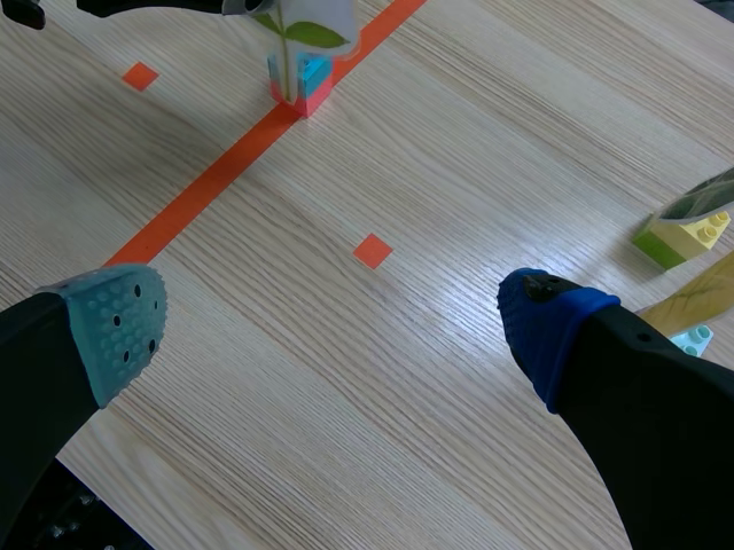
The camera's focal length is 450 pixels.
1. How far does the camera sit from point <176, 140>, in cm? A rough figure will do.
32
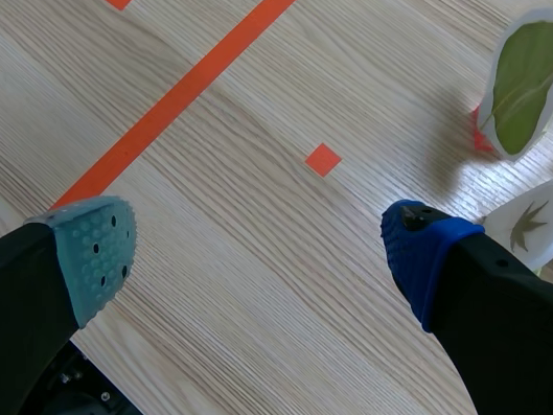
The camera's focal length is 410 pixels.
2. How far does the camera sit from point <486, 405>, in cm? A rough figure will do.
8
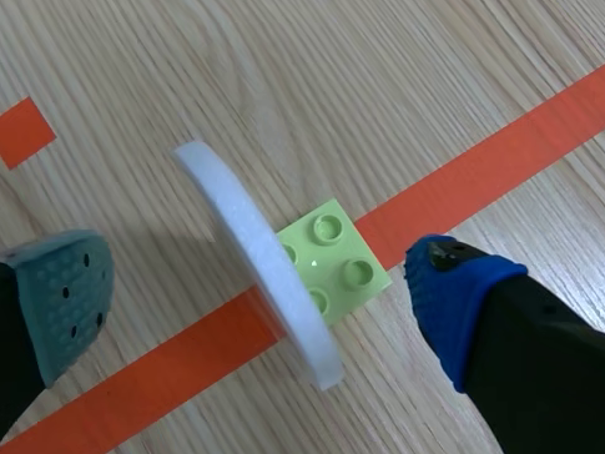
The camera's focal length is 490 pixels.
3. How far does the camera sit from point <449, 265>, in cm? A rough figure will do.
11
